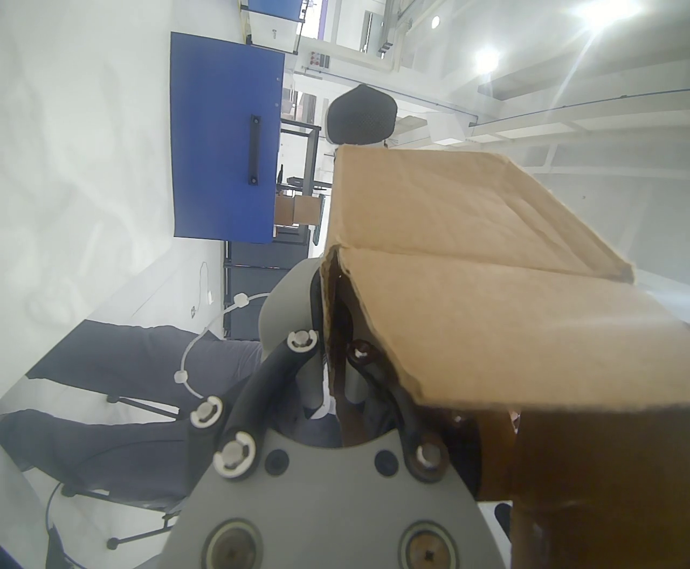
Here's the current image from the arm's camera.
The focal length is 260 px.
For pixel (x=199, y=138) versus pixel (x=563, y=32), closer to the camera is pixel (x=199, y=138).
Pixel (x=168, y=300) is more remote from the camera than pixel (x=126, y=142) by 1.946 m.
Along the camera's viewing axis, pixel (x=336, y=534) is 0.048 m out.
